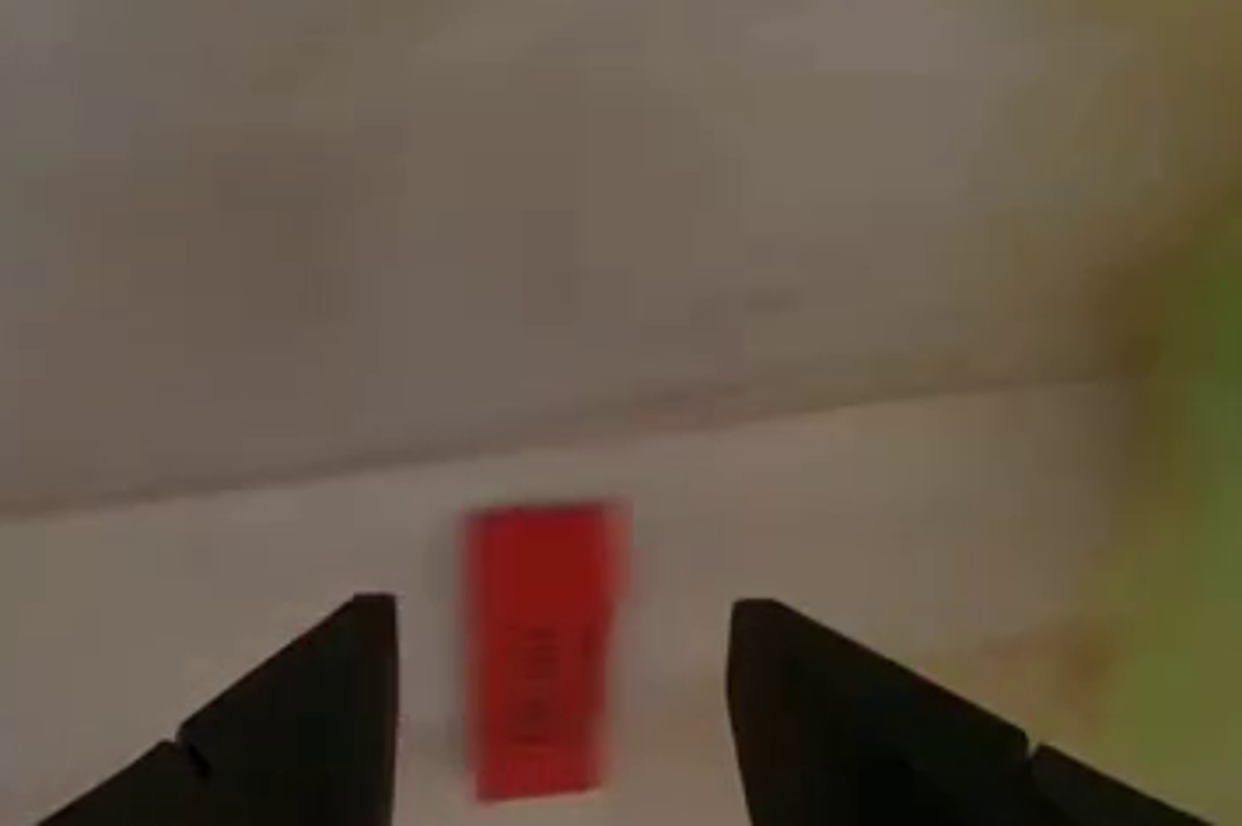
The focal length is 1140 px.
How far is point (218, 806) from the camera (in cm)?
6.5
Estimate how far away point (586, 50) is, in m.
0.12
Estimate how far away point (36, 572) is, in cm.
14.8
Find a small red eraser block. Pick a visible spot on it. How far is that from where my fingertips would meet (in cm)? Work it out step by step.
Where the fingertips would meet: at (578, 658), depth ≈ 11.0 cm
Small red eraser block: at (540, 551), depth ≈ 15.5 cm
Ahead = object depth - fingertip depth = 15.5 - 11.0 = 4.5 cm
Right of the fingertips ≈ -0.1 cm
Down from the fingertips ≈ -0.7 cm
Total distance = √(ahead² + right² + down²) = √(4.5² + (-0.1)² + (-0.7)²) = 4.6 cm
